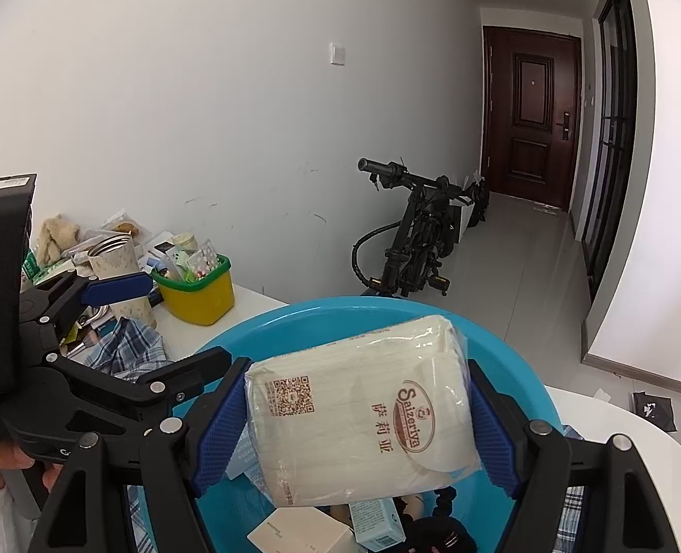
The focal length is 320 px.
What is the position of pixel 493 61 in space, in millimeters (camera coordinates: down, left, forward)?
(-2588, -1806, 2783)

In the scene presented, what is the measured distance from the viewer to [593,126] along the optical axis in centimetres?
192.9

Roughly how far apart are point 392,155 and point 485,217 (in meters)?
1.768

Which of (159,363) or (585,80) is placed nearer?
(159,363)

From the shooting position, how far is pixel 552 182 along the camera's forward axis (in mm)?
3046

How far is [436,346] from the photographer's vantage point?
0.097 metres

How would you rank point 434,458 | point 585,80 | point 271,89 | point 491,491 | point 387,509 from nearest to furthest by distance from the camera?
1. point 434,458
2. point 387,509
3. point 491,491
4. point 271,89
5. point 585,80

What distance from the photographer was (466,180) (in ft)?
9.947

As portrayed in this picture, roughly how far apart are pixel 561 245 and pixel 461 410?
300.2 centimetres

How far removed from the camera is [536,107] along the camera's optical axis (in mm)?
2756

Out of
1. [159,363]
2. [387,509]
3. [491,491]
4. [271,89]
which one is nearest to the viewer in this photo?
[387,509]

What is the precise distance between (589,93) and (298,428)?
366.9 centimetres

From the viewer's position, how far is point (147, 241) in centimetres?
65.8

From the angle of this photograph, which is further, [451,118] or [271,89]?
[451,118]

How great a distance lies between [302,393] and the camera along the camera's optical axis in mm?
96

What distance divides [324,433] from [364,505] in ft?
0.500

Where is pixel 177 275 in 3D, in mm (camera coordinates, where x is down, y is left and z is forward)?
(-1, 257, 448)

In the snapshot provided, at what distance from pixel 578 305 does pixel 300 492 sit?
219.4cm

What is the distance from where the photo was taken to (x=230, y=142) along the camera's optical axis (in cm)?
82.2

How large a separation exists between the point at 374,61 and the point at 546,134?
2.827 m

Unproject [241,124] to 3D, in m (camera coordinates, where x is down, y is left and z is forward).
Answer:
(-0.454, 0.299, 0.833)

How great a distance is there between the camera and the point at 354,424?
0.299ft
